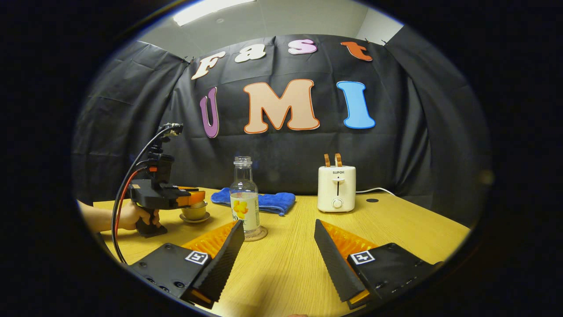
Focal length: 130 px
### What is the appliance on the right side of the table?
It is a white toaster with two slices sticking out of the top.

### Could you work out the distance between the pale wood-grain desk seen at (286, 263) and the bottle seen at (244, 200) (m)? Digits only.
0.161

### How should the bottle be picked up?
Grip it gently around the body, keeping it upright.

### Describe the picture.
A fisheye view from between two gripper jaws shows a wooden table with a bottle, a toaster, a blue cloth and a small cup, as a hand holds another gripper device at left, in front of a black curtain with colorful letters.

